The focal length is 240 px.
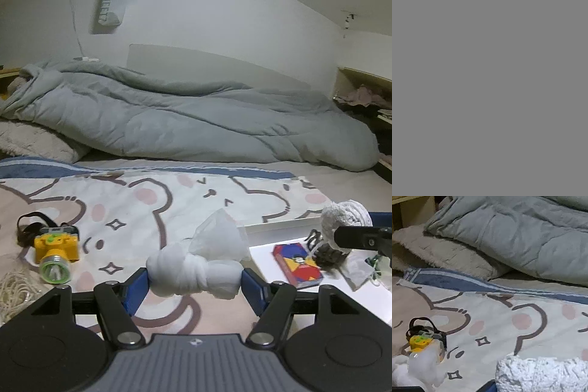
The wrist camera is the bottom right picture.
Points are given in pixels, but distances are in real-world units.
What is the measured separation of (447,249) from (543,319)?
422 millimetres

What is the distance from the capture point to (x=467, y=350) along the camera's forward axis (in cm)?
47.2

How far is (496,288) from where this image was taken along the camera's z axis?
69.3 cm

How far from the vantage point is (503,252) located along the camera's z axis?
0.73m

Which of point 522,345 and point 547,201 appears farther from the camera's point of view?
point 547,201

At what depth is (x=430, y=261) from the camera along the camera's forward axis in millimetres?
761

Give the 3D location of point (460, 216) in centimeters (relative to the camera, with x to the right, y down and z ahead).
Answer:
(-10.5, -25.2, 75.1)

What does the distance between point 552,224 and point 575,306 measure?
15.60 inches

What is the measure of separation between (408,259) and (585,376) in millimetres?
838

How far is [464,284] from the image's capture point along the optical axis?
69.8 centimetres

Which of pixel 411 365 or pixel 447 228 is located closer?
pixel 411 365

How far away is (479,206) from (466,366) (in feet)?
1.82

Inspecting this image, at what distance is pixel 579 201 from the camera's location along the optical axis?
2.798 ft

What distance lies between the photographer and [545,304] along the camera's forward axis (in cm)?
52.6

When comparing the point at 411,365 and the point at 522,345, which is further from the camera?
the point at 522,345

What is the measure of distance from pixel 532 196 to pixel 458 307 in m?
0.54

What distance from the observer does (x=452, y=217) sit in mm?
737

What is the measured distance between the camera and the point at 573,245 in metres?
0.69

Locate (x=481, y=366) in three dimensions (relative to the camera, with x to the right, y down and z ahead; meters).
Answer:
(-0.018, 0.129, 0.422)

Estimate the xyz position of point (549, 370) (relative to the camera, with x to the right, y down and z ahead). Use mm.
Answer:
(32, 42, 123)

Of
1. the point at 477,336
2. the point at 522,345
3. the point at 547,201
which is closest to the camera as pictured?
the point at 522,345

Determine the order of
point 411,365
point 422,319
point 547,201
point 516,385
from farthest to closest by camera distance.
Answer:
point 547,201
point 422,319
point 411,365
point 516,385

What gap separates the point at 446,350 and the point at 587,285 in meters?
0.43
